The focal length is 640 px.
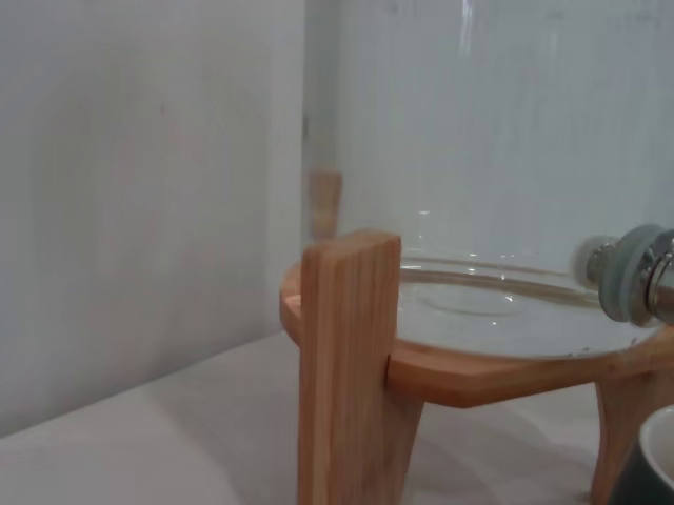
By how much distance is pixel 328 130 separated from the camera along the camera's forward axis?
0.725 ft

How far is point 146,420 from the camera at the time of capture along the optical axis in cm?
35.5

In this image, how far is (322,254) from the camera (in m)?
0.177

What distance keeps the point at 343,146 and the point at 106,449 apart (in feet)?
0.694

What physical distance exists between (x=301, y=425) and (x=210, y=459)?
14.7cm

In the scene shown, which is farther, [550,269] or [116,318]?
[116,318]

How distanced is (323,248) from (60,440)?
0.752 ft

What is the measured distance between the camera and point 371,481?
0.214 metres

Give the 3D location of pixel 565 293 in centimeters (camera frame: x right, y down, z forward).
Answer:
(7.9, 1.3, 21.8)

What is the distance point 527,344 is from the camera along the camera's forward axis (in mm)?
209

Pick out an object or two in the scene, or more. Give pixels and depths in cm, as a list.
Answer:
- faucet [634,276]: 19.3 cm

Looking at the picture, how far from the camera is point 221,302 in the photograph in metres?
0.441

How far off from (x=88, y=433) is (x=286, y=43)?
0.885ft

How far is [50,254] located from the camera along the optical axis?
340 millimetres

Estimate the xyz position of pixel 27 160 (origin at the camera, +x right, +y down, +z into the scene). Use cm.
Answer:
(-14.9, -4.7, 31.9)

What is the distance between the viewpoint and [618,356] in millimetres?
218

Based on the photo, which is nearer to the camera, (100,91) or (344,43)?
(344,43)

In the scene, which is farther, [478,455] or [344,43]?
[478,455]
